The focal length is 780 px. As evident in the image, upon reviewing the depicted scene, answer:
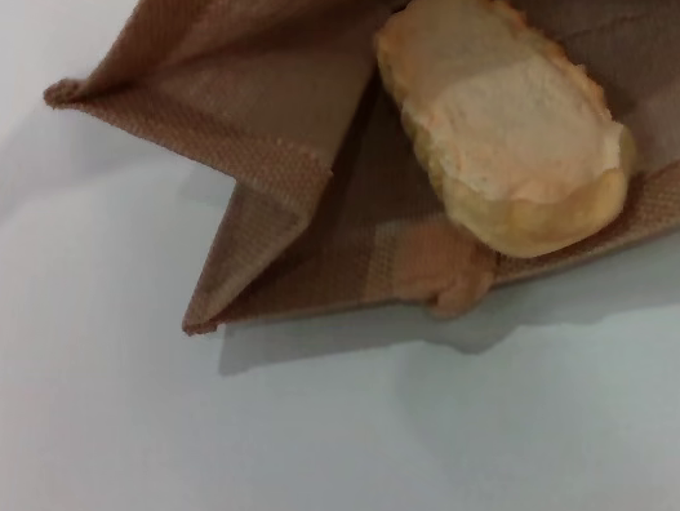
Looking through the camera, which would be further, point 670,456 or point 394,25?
point 394,25

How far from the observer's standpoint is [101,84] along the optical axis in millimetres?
262

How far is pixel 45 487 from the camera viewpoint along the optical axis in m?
0.305

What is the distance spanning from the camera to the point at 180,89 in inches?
10.98

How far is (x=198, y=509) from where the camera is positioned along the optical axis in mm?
276

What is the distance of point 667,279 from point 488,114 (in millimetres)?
82

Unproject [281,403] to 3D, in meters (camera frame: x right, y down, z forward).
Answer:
(-0.021, 0.054, 0.288)

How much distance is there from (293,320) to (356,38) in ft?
0.395

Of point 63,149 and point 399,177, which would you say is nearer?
point 399,177

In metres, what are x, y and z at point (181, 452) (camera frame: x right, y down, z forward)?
(-0.059, 0.073, 0.292)

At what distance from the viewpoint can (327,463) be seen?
268mm

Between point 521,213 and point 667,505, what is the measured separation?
0.094m

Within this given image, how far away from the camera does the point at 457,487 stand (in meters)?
0.247

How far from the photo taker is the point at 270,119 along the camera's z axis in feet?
0.935

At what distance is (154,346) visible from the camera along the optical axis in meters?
0.326

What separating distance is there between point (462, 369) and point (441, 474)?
0.037 metres

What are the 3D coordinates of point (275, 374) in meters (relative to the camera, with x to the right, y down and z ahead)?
(-0.024, 0.045, 0.296)

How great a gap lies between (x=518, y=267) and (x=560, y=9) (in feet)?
0.430

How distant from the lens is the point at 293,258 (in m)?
0.304

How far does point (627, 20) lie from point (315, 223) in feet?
0.489

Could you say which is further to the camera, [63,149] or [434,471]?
[63,149]
